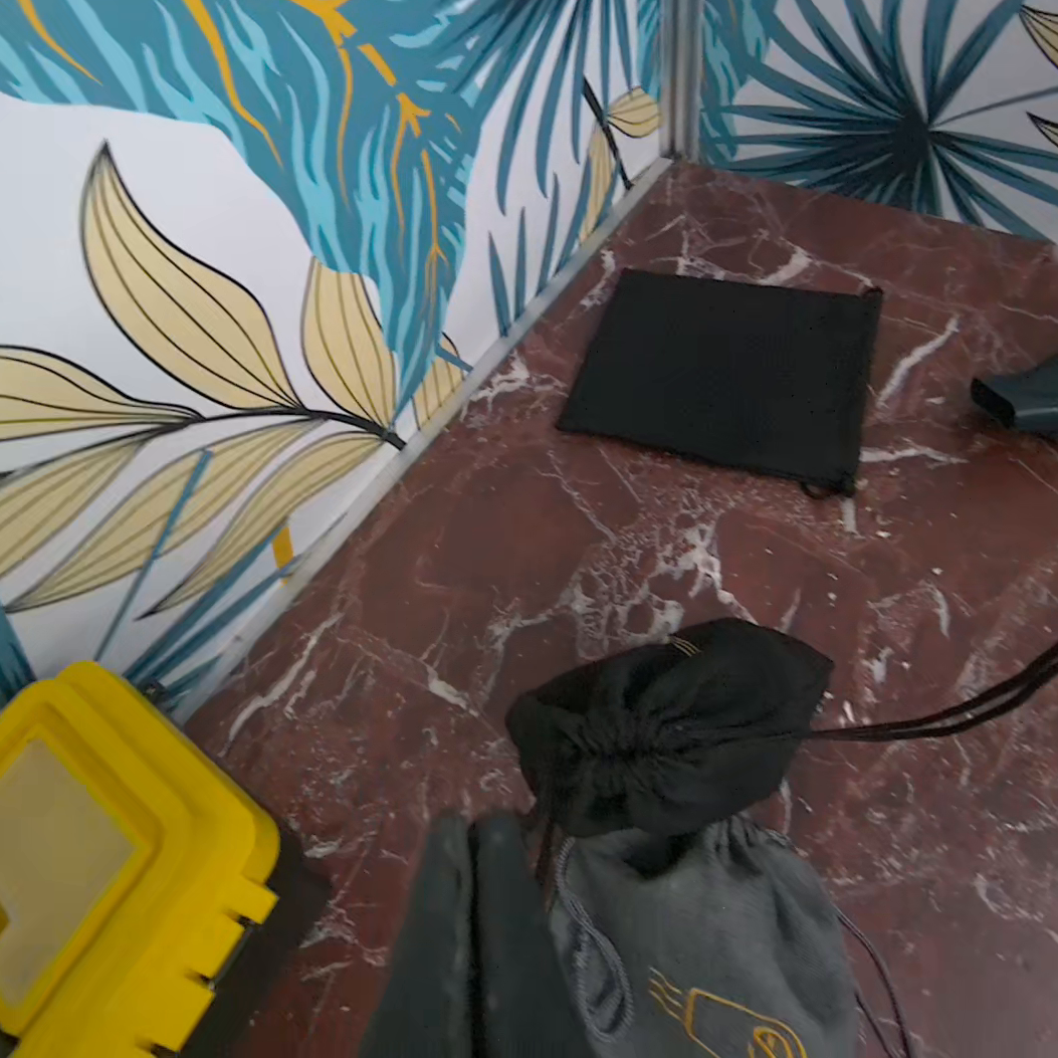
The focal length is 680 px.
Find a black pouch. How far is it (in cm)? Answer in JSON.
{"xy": [723, 373], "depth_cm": 62.1}
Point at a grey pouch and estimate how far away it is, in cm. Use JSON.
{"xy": [696, 929], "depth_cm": 32.6}
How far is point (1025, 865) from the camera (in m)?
0.383
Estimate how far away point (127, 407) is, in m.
0.444
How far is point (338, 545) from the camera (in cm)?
60.7
